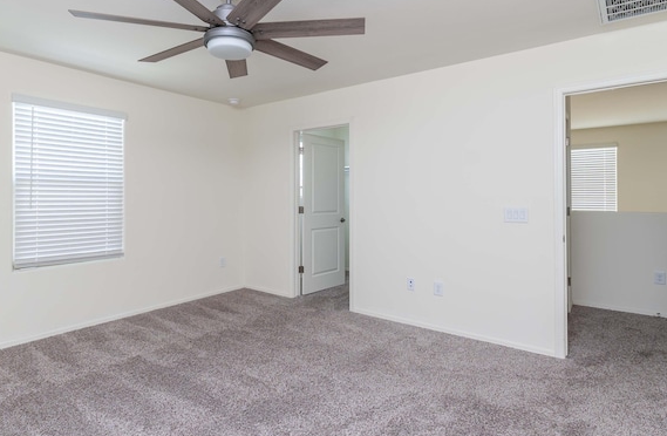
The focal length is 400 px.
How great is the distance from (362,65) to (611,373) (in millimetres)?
2988

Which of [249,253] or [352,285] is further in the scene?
[249,253]

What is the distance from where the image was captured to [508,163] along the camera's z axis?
3.27 meters

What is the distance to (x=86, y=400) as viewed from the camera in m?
2.34

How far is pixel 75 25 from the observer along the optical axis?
2.59 metres

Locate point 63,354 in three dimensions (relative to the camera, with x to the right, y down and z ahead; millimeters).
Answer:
(-2110, 1068, 3020)

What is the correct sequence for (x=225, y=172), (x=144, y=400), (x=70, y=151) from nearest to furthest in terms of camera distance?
(x=144, y=400) → (x=70, y=151) → (x=225, y=172)

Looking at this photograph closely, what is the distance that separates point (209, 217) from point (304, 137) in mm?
1519

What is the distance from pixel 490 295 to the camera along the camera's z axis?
339 cm

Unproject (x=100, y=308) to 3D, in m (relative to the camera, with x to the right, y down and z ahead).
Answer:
(-2.28, 0.89, 3.78)

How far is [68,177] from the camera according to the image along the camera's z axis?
356 cm

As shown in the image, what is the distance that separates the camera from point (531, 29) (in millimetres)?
2771

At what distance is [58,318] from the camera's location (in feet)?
11.4

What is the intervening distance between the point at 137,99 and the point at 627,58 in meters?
4.24

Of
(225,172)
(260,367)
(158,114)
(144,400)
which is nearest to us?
(144,400)

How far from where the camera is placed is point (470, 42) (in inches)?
117

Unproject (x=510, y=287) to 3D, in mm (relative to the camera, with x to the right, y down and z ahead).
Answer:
(1448, 572, 3288)

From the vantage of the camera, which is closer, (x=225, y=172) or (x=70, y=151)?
(x=70, y=151)

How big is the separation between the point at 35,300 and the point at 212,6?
114 inches

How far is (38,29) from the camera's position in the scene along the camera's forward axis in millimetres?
2678

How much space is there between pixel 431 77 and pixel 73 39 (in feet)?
9.49

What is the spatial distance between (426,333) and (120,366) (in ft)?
8.21

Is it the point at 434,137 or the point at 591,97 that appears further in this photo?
the point at 591,97
